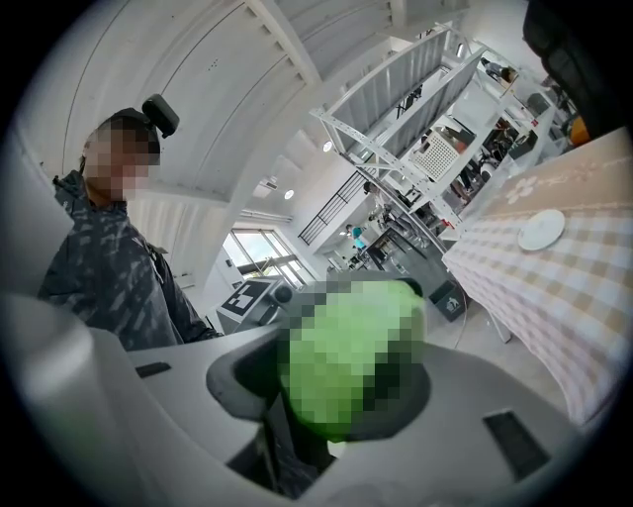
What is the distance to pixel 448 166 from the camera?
62.2 centimetres

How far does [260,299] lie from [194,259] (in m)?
3.052

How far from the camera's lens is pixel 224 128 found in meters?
1.156

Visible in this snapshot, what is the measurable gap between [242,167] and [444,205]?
2083mm

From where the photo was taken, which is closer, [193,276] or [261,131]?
[261,131]

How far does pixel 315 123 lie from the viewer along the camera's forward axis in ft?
15.033

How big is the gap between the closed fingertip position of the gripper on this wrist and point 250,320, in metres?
0.072

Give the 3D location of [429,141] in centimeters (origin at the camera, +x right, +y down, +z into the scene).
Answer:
(63.3, -62.0, 61.8)

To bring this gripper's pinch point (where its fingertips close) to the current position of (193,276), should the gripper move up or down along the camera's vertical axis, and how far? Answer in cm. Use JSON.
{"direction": "down", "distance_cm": 47.3}

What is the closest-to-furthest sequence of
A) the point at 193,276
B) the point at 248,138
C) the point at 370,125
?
the point at 370,125
the point at 248,138
the point at 193,276

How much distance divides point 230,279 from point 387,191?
11.657 ft

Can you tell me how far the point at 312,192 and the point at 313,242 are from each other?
2381mm

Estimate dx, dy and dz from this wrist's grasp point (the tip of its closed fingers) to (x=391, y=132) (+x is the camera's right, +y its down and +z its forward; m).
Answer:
(0.425, -0.730, 0.569)

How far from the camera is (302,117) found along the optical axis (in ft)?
4.763

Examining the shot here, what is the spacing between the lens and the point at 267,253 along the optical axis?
17.975 ft

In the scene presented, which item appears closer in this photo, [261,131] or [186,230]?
[261,131]

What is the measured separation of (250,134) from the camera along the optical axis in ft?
4.678

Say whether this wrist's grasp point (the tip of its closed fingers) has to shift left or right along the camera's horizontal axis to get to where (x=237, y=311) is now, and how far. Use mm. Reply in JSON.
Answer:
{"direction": "left", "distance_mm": 81}

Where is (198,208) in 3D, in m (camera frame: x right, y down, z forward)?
(-1.620, -0.565, 1.668)

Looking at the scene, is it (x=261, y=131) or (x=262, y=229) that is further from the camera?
(x=262, y=229)

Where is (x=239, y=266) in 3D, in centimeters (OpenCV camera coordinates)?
(-220.9, 46.9, 392.7)

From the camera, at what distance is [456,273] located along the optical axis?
55.6cm

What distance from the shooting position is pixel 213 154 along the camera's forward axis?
1307mm

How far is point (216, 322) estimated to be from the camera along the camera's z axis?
6.474ft

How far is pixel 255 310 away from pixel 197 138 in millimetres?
1869

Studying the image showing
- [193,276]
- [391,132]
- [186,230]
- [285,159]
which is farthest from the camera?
[285,159]

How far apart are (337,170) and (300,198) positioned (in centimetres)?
221.2
